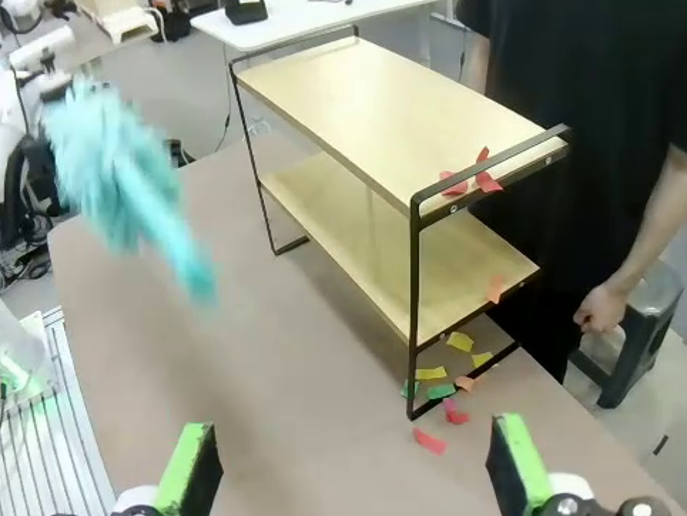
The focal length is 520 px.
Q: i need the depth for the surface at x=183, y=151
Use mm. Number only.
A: 2793
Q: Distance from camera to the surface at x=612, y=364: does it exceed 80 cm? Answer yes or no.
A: Yes.
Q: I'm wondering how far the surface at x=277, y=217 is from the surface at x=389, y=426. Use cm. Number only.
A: 48.6
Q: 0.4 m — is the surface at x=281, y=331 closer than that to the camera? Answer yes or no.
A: No.
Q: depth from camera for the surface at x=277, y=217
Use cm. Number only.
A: 98.3
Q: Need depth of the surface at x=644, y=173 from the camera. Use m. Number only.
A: 0.643
